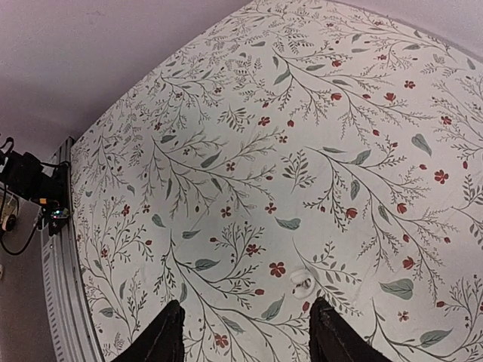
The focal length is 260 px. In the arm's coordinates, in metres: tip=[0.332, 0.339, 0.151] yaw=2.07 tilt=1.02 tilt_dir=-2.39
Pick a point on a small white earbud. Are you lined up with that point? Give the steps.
Small white earbud: at (302, 283)
Going straight down, the gripper lands at: (306, 310)
Offset right in the image ≈ -0.002 m
Offset up in the image ≈ 0.027 m
Image right, in the arm's axes = (cos(yaw), sin(yaw)) = (cos(2.07), sin(2.07)) = (-0.479, 0.878)
Image up, in the arm's axes = (-sin(yaw), cos(yaw)) = (-0.878, -0.479)
Move = offset right * image right + offset up * image up = -0.002 * (-0.479, 0.878) + 0.027 * (-0.878, -0.479) = (-0.023, -0.015) m
Goal = tip + move = (0.332, 0.339) + (-0.023, -0.015) = (0.309, 0.324) m
Distance to move = sqrt((-0.023)^2 + (-0.015)^2) = 0.027 m
Lined up (within 0.02 m)? 0.027 >= 0.02, so no
